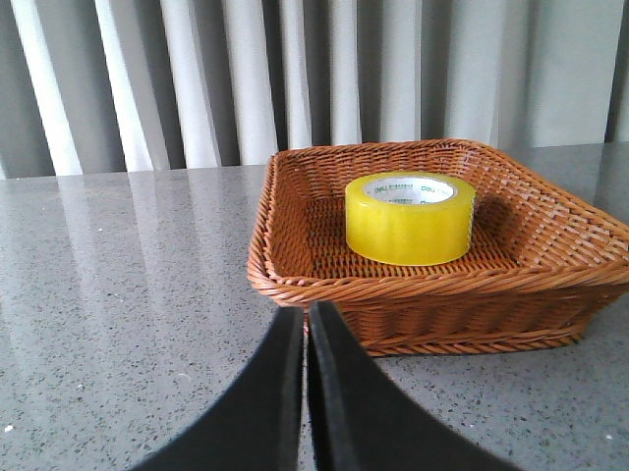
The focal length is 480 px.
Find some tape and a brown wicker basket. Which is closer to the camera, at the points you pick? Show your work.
Tape: at (407, 218), depth ≈ 38.1 cm
Brown wicker basket: at (492, 303), depth ≈ 28.2 cm
Compare the depths: 28.2 < 38.1
Answer: brown wicker basket
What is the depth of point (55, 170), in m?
0.78
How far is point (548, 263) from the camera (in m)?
0.37
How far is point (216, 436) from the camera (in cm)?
6.4
